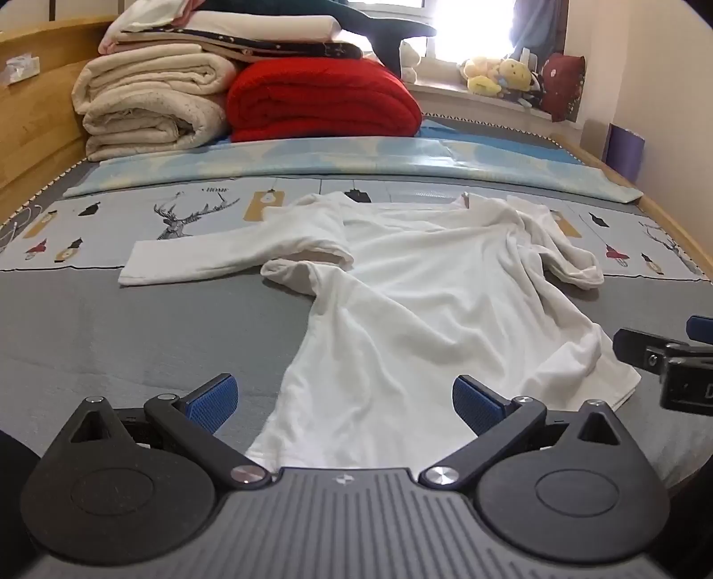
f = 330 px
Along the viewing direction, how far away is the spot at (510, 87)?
47.7 inches.
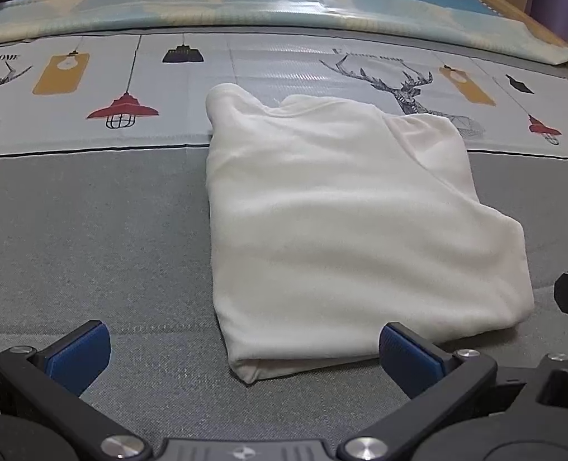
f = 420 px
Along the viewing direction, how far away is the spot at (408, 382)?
4.8 inches.
